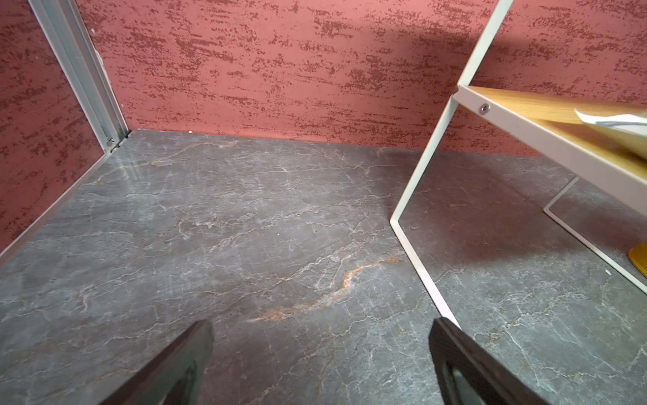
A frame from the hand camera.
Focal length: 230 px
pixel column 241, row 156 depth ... 37 centimeters
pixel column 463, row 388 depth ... 8 centimeters
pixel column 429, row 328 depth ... 21 centimeters
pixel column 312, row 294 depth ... 22 centimeters
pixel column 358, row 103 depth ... 43 centimeters
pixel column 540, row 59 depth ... 42 centimeters
